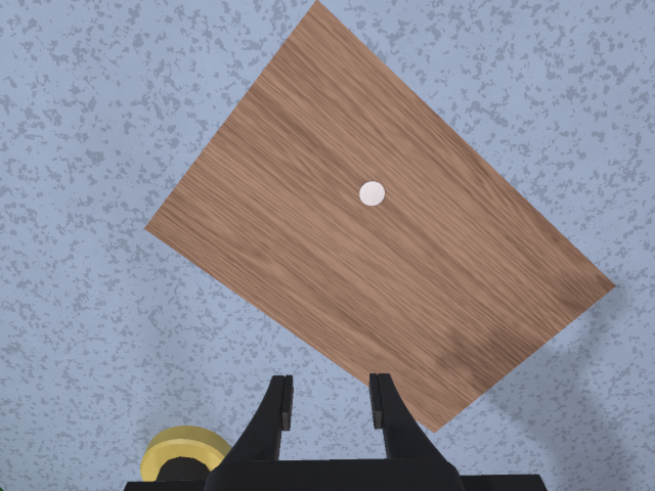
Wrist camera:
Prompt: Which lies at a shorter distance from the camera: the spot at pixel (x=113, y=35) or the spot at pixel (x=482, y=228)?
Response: the spot at pixel (x=113, y=35)

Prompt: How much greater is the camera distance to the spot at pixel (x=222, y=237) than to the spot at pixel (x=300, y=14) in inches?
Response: 2.5 inches

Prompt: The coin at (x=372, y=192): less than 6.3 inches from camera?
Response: nope

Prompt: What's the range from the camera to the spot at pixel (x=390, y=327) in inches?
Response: 16.4 inches

